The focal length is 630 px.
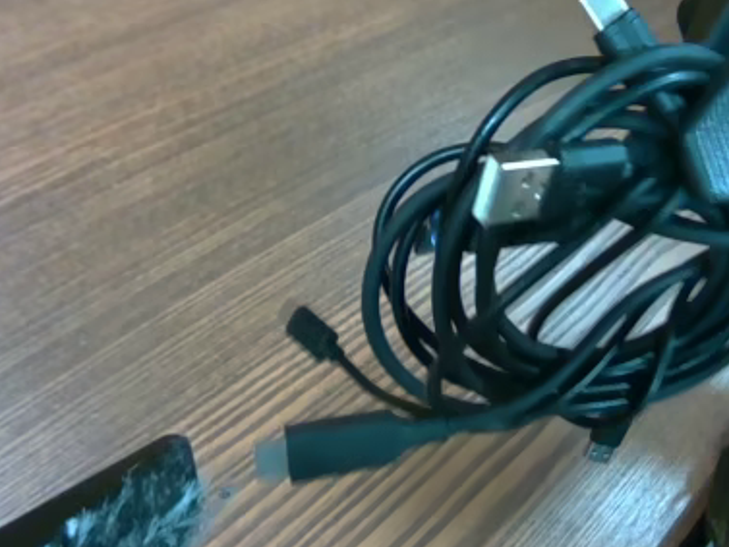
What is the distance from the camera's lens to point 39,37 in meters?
0.333

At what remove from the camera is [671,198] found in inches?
4.48

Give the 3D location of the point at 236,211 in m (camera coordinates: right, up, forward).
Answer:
(-0.063, 0.032, 0.333)

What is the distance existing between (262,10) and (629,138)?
30.4cm

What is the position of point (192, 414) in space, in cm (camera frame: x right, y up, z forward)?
(-7.6, -6.4, 30.2)

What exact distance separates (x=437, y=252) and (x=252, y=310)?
20.9 centimetres

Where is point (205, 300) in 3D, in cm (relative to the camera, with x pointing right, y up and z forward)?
(-7.4, -1.3, 31.7)

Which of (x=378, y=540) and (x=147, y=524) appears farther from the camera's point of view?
(x=378, y=540)

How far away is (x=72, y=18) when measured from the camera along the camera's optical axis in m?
0.340

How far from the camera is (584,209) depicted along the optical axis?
119 millimetres

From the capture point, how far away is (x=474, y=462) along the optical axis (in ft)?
1.072

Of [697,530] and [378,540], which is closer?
[378,540]

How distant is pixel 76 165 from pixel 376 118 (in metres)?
0.156

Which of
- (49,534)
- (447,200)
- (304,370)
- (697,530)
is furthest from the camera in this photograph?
(697,530)

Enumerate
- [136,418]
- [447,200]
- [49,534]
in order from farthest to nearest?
[136,418]
[447,200]
[49,534]

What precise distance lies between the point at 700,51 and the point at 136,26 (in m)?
0.312

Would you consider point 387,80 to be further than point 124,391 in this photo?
Yes

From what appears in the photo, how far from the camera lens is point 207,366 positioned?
0.309 m

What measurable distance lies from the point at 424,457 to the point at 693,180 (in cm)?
24.0

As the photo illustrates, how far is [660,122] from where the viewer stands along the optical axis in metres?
0.114

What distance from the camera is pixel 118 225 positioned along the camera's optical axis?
0.317 meters

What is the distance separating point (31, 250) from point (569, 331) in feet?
0.914

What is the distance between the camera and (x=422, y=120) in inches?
14.84
